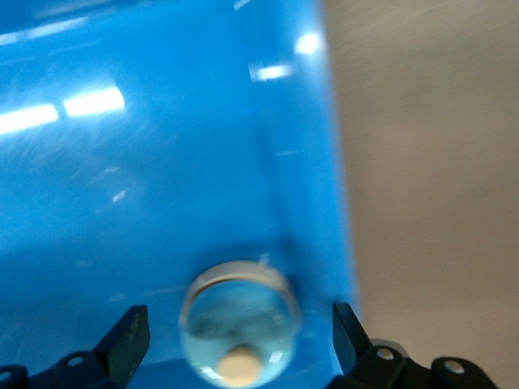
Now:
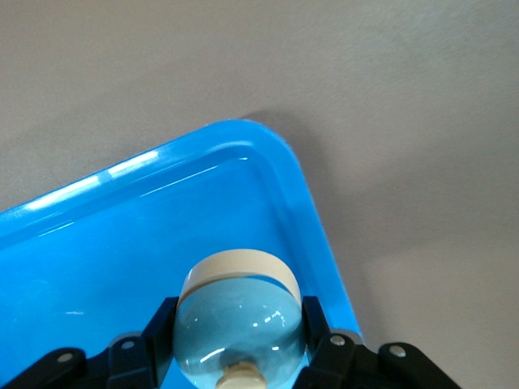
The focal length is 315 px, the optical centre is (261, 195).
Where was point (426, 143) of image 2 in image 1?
[476, 18]
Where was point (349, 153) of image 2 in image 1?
[373, 14]
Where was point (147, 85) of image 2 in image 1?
out of view
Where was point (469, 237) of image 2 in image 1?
[498, 162]
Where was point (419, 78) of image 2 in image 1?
out of view
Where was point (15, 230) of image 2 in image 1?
out of view
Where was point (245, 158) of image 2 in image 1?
out of view
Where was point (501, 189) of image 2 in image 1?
out of view
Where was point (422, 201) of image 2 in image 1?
[452, 103]
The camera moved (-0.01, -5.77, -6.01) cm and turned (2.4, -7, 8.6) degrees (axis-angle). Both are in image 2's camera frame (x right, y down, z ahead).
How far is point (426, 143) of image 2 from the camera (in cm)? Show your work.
Match in image 1: (476, 18)
Lens distortion: small
With the camera's turn undone = (476, 18) rotated by (-2.4, 7, -8.6) degrees = (500, -15)
Parallax in y = -15 - 143 = -158 px
Pixels from centre = -15 - 195 = -210 px
Depth = (focal length * move down - pixels from centre * move ahead) / parallax = (315 * (-5.77) - (-210) * (-6.01)) / (-158) = (-1817.55 - 1262.1) / (-158) = -3079.65 / (-158) = 19.5 cm
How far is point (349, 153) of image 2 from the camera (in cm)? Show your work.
Match in image 1: (373, 14)
Lens distortion: small
With the camera's turn undone = (373, 14) rotated by (-2.4, 7, -8.6) degrees = (386, 5)
Parallax in y = 5 - 153 = -148 px
Pixels from centre = 5 - 195 = -190 px
Depth = (focal length * move down - pixels from centre * move ahead) / parallax = (315 * (-5.77) - (-190) * (-6.01)) / (-148) = (-1817.55 - 1141.9) / (-148) = -2959.45 / (-148) = 20.0 cm
